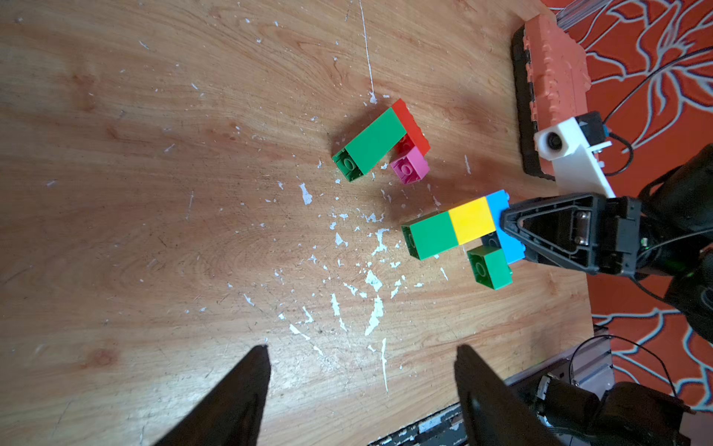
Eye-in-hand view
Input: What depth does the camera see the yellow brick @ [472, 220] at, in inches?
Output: The yellow brick @ [472, 220] lies at roughly 9.0 inches from the camera.
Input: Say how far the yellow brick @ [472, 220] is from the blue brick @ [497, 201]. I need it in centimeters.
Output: The segment joining the yellow brick @ [472, 220] and the blue brick @ [497, 201] has a length of 3.1 centimeters.
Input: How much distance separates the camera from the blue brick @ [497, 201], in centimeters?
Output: The blue brick @ [497, 201] has a depth from the camera of 23.4 centimeters.
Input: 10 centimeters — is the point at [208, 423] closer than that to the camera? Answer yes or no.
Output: Yes.
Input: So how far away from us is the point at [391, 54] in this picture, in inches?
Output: Relative to the camera, the point at [391, 54] sits at a depth of 12.6 inches.
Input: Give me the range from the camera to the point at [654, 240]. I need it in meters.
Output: The z-distance from the camera to the point at [654, 240] is 0.225 meters.
